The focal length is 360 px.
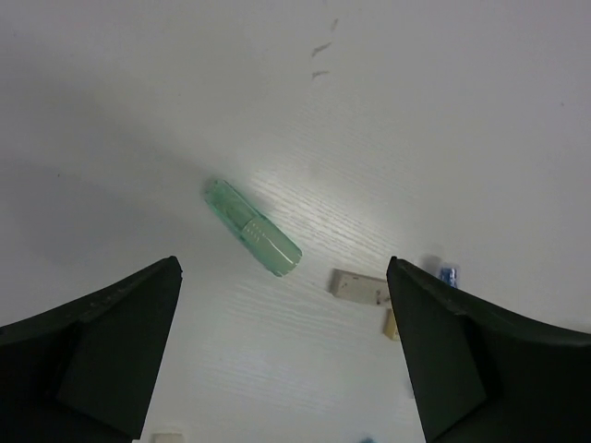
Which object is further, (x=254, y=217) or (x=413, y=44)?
(x=413, y=44)

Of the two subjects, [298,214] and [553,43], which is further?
[553,43]

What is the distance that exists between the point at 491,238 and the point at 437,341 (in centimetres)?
27.0

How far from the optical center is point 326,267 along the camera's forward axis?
288mm

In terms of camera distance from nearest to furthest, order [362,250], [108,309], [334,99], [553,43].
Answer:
[108,309]
[334,99]
[362,250]
[553,43]

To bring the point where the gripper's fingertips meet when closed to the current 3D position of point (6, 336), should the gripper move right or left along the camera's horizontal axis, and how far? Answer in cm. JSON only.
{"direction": "left", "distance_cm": 5.4}

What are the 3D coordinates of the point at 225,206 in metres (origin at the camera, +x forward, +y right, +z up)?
(0.251, -0.051, 0.011)

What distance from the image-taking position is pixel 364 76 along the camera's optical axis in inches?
10.83

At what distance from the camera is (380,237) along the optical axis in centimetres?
29.8

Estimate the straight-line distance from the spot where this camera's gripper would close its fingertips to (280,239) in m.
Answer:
0.118

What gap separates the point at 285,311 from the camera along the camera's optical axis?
28.4 centimetres

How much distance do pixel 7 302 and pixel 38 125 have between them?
11.5 cm

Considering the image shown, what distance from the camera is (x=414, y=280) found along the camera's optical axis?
0.387ft

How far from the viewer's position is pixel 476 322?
0.080 m

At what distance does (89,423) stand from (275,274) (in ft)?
0.617

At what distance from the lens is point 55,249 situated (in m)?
0.235

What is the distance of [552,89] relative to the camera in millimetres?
325

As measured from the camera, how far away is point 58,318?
0.087 meters

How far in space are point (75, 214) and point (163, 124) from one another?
83 millimetres

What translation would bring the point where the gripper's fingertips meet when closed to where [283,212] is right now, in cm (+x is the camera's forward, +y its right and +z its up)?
(12.4, -0.5, 2.6)

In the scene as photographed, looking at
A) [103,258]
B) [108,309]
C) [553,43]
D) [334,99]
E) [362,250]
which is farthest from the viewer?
[553,43]

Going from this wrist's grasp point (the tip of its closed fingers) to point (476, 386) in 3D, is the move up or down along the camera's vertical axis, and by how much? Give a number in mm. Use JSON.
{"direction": "down", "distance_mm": 17}

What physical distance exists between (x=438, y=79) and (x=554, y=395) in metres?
0.285

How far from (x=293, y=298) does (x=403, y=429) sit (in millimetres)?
173

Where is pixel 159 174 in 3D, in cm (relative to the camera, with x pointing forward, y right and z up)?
(24.6, -9.5, 3.2)

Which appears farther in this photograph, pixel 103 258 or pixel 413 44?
pixel 413 44

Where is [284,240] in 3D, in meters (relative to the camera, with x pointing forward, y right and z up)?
(0.269, -0.010, -0.014)
